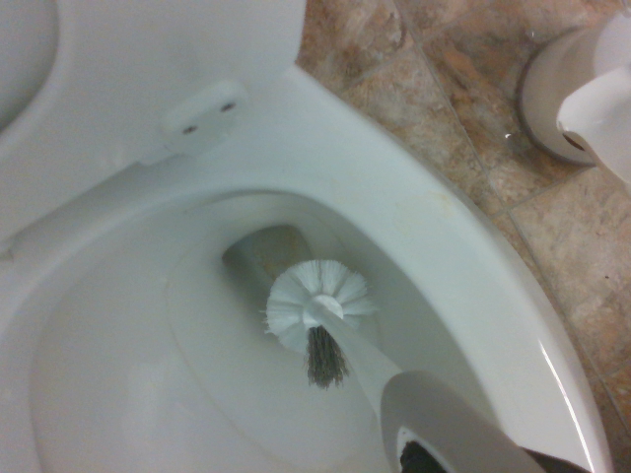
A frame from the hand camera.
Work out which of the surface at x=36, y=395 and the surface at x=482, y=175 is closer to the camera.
surface at x=36, y=395
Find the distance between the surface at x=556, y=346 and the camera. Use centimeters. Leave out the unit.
28.5
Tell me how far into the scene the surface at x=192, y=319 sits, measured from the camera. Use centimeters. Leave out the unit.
51.9
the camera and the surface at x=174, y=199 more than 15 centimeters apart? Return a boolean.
true
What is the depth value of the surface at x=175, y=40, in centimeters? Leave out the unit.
20.4
